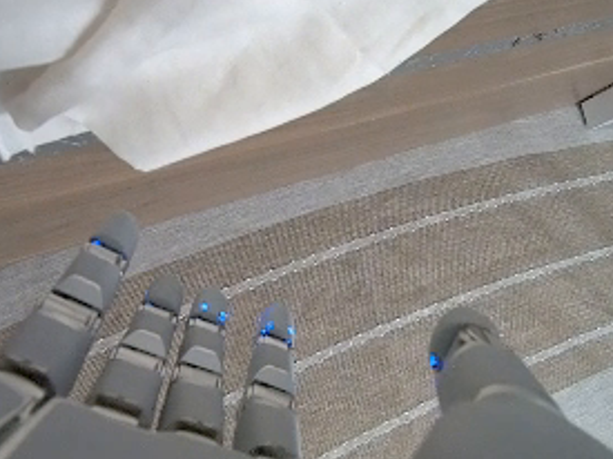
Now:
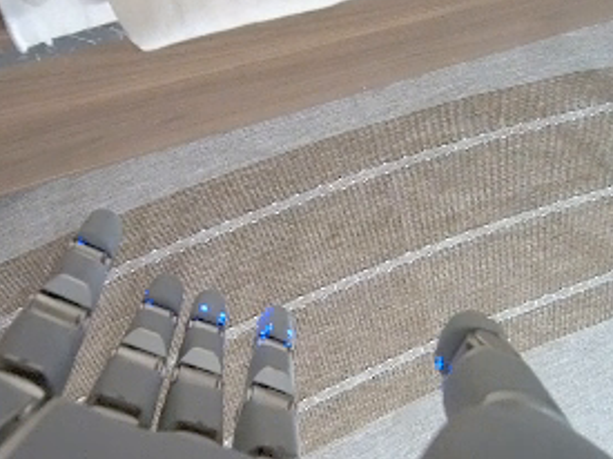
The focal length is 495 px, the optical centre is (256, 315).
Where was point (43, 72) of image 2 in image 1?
[23, 171]
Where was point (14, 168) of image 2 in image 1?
out of view
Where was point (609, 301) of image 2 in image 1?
[570, 369]
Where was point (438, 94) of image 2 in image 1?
[401, 175]
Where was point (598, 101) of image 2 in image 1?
[547, 182]
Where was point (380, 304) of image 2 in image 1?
[353, 377]
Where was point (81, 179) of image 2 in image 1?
[53, 257]
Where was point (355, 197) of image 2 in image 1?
[327, 272]
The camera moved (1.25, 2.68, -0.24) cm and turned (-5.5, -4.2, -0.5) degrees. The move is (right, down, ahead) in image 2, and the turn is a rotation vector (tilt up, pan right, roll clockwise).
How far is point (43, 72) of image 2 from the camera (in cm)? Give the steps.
In image 1: (23, 171)
Lens distortion: small, but non-square pixels can throw off triangulation
Depth by eye ≈ 30.8 cm
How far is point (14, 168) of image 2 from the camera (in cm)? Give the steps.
In image 1: out of view, so can't triangulate
Depth by eye ≈ 44.7 cm
